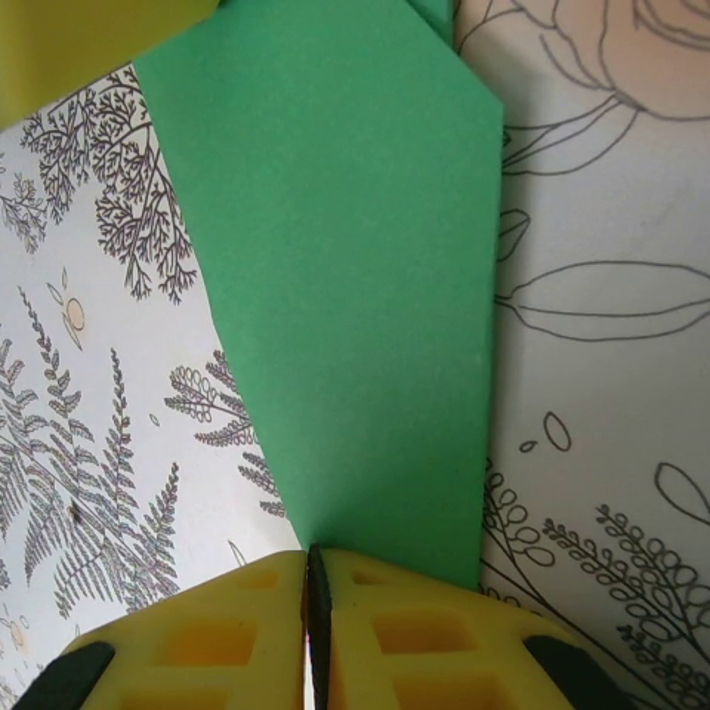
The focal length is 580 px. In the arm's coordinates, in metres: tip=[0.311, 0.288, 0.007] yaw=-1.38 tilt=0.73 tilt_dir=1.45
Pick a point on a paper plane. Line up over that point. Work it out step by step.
Paper plane: pixel (352, 266)
Going straight down, the gripper lands at: (324, 571)
Offset right in the image ≈ 0.008 m
Offset up in the image ≈ 0.049 m
Image right, in the arm's axes = (cos(yaw), sin(yaw)) = (cos(-1.38), sin(-1.38)) = (0.190, -0.982)
Image up, in the arm's axes = (-sin(yaw), cos(yaw)) = (0.982, 0.190)
Move = offset right × image right + offset up × image up = 0.008 × (0.190, -0.982) + 0.049 × (0.982, 0.190) = (0.050, 0.001) m
Goal = tip + move = (0.311, 0.288) + (0.050, 0.001) = (0.361, 0.289) m
Distance to move = √(0.050² + 0.001²) = 0.050 m
Lined up to begin with (within 0.02 m)? 0.050 ≥ 0.02, so no
